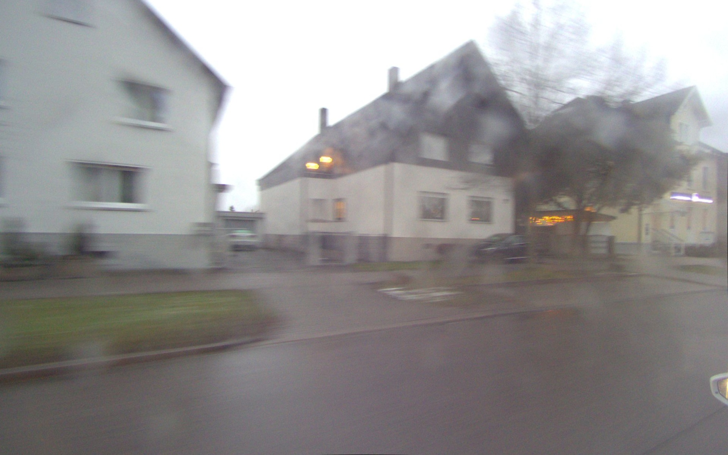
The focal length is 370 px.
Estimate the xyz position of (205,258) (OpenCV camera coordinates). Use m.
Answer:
(-5.75, 0.98, 13.29)

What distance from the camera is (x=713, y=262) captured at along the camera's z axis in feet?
63.0

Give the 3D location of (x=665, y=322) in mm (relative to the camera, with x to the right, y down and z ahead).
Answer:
(5228, 1548, 6541)

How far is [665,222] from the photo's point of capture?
97.2 ft

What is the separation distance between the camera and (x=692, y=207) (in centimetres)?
3167

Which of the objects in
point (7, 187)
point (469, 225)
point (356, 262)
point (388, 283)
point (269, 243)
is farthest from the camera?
point (269, 243)

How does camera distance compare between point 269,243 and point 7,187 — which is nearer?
point 7,187

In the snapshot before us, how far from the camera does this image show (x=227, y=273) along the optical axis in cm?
1129

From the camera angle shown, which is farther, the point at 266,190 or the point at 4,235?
the point at 266,190

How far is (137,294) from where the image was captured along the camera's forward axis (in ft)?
24.4

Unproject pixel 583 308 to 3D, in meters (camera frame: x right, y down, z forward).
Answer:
(4.66, 1.61, 8.02)

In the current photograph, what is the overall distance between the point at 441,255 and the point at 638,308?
964 cm

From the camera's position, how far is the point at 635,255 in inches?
926

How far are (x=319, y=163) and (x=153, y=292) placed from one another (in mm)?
16761

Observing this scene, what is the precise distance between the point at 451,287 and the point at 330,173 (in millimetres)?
14898

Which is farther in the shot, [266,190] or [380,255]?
[266,190]

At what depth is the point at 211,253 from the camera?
13.5 metres

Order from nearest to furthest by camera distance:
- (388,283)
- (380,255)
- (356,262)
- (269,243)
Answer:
(388,283) → (356,262) → (380,255) → (269,243)

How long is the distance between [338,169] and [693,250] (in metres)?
27.2

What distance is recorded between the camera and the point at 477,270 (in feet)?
41.7

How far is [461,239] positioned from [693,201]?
28.1 metres

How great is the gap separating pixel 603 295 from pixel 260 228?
85.7 feet

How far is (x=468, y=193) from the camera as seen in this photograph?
771 inches
